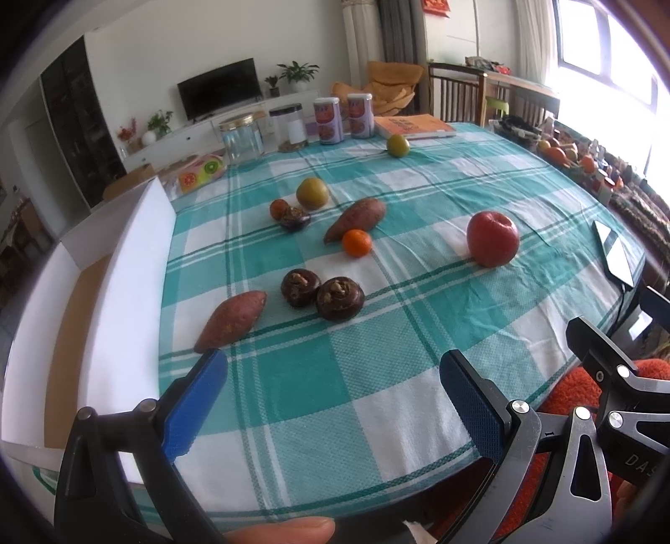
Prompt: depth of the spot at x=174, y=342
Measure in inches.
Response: 10.0 in

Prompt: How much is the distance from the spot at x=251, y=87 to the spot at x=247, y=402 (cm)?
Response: 301.2 cm

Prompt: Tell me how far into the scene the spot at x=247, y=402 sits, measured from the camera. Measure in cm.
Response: 20.5 cm

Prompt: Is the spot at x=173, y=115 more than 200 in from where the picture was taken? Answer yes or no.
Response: No

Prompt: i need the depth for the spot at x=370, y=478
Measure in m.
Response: 0.151 m

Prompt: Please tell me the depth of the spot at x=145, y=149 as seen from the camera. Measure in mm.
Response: 2052 mm

